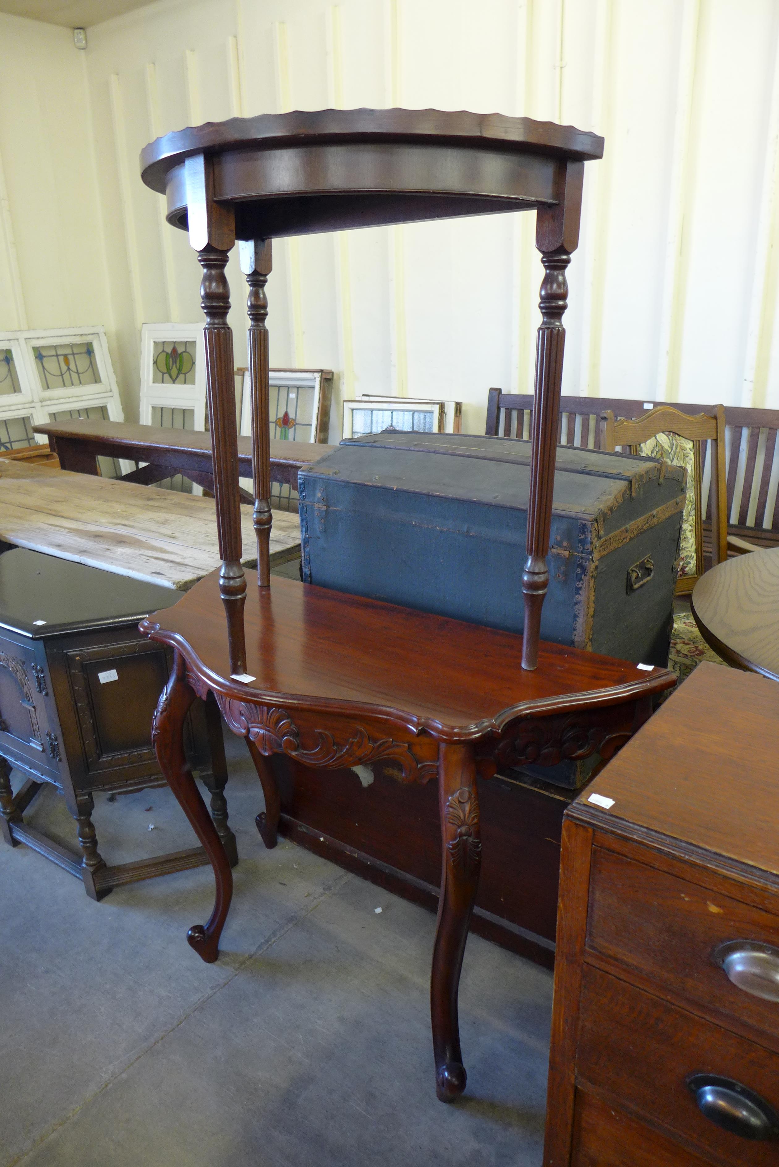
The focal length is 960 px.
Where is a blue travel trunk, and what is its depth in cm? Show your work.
Position in the image: (480, 538)
Edges: (301, 496), (673, 573)
Size in pixels = √((673 - 301)² + (573 - 496)²) = 380 px
Actual size ≈ 70.8 cm
Distance = focal length · actual size / size in pixels = 960 · 70.8 / 380 = 178.9 cm
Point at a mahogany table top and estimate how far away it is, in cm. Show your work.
Position in the image: (387, 661)
Edges: (144, 628), (672, 684)
Size in pixels = √((672 - 144)² + (684 - 628)²) = 531 px
Actual size ≈ 87.9 cm
Distance = focal length · actual size / size in pixels = 960 · 87.9 / 531 = 158.9 cm
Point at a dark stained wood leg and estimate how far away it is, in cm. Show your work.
Position in the image: (226, 443)
Edges: (208, 244), (240, 671)
Size in pixels = √((240 - 208)² + (671 - 244)²) = 428 px
Actual size ≈ 66.5 cm
Distance = focal length · actual size / size in pixels = 960 · 66.5 / 428 = 149.2 cm
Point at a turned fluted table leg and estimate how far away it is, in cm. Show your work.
Position in the image: (547, 392)
Edges: (529, 665), (568, 161)
Size in pixels = √((568 - 529)² + (665 - 161)²) = 506 px
Actual size ≈ 73.6 cm
Distance = focal length · actual size / size in pixels = 960 · 73.6 / 506 = 139.6 cm
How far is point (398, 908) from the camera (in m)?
2.155
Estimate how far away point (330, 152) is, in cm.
128.5
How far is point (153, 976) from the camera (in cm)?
197.0
